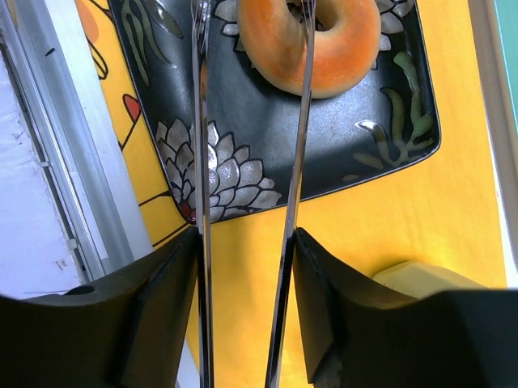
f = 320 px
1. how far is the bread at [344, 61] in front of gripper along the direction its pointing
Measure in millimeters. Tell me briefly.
That'd be 105 millimeters.
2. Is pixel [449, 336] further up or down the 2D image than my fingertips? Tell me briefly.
In the 2D image, pixel [449, 336] appears further down.
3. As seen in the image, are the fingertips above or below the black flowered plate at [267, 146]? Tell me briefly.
In the image, the fingertips are below the black flowered plate at [267, 146].
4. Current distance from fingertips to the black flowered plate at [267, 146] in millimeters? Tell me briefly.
Roughly 98 millimeters.
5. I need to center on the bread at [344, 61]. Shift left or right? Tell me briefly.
Right!
